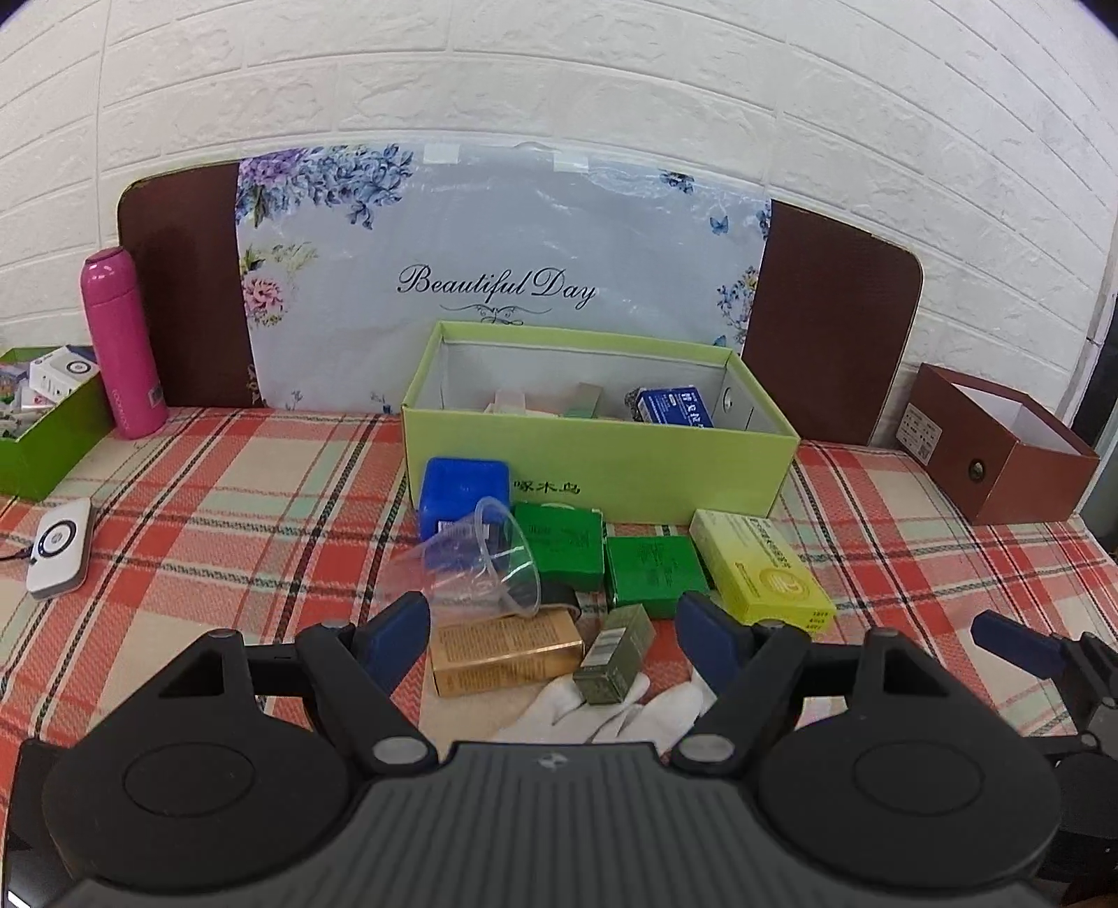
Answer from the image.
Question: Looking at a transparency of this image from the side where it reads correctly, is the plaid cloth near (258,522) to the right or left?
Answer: left

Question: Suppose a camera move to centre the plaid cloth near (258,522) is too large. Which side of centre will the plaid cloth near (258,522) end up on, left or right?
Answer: right

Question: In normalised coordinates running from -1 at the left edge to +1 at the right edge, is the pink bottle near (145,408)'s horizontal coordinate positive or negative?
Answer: negative

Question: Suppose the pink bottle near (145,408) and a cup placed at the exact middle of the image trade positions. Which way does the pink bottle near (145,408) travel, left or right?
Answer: right

